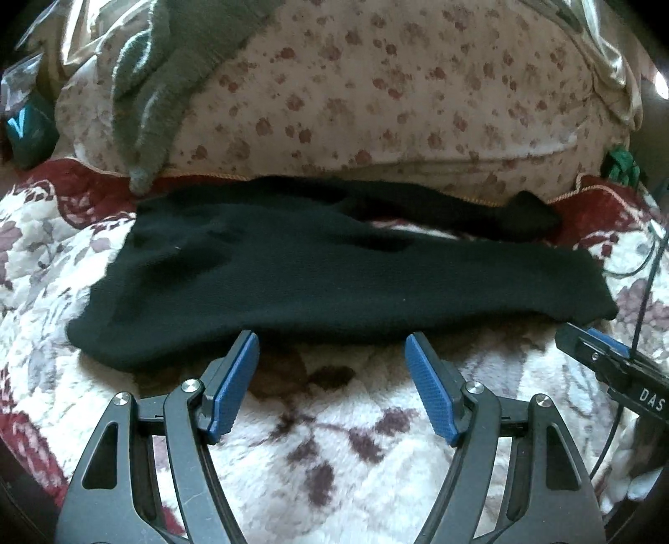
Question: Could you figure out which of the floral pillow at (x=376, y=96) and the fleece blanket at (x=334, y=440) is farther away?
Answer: the floral pillow

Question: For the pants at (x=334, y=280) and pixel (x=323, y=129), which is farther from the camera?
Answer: pixel (x=323, y=129)

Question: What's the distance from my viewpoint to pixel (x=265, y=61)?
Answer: around 29.9 cm

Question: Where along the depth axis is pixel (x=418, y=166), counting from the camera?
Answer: around 33.9 cm

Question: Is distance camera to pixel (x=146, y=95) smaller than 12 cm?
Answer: no

